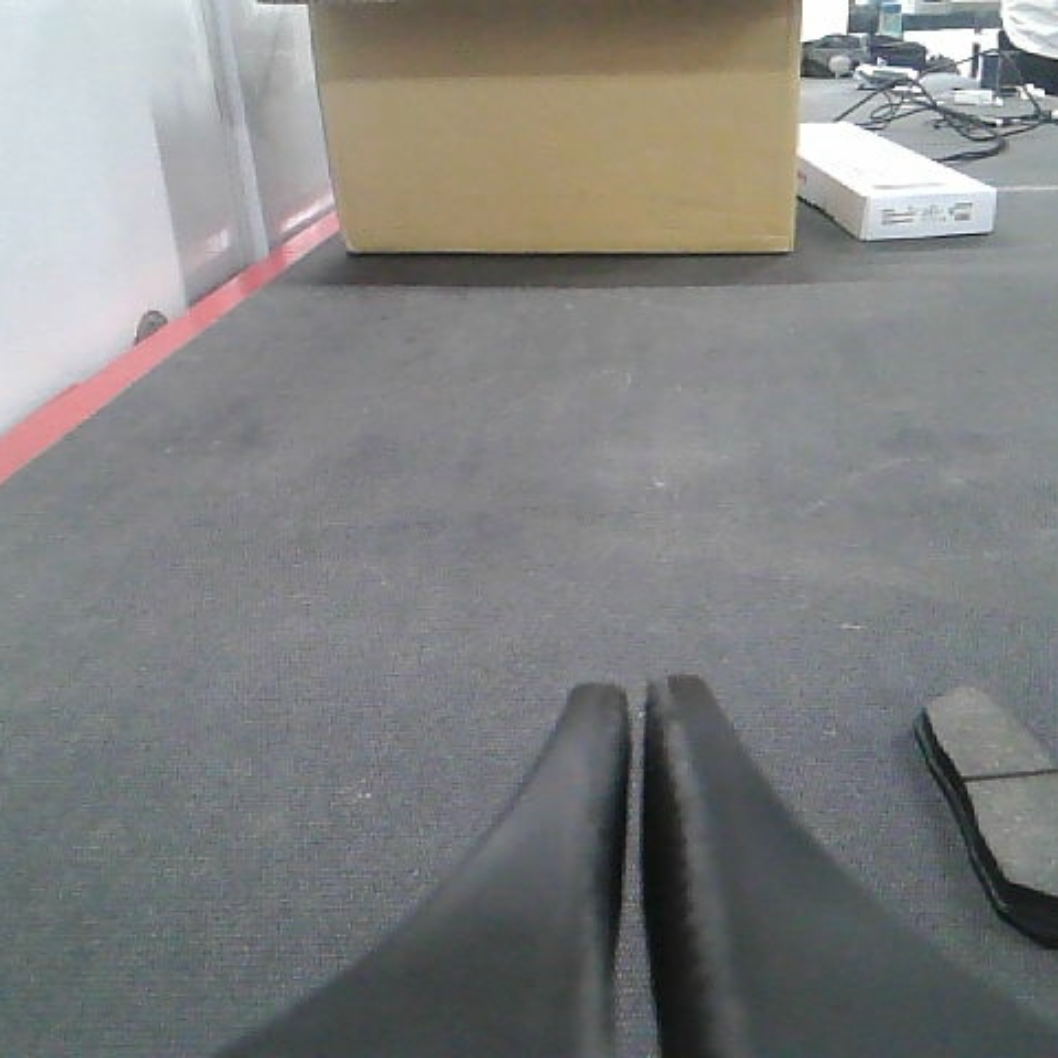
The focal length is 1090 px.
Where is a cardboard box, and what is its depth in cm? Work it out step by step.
Location: (510, 126)
Endpoints: (325, 125), (794, 125)
Size in pixels = 794 − 325 = 469 px
True size ≈ 44.6 cm
Distance = focal length × true size / size in pixels = 1090 × 44.6 / 469 = 103.7 cm
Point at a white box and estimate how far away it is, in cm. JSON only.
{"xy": [887, 192], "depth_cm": 111.7}
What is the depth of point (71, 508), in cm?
57.4
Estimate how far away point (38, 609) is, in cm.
47.9
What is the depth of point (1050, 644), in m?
0.44
